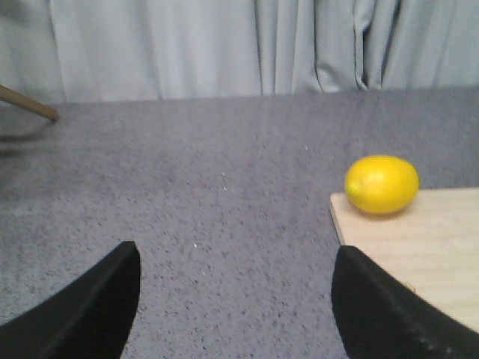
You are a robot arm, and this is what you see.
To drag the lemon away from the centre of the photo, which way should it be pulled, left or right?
right

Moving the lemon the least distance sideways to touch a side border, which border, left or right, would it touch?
right

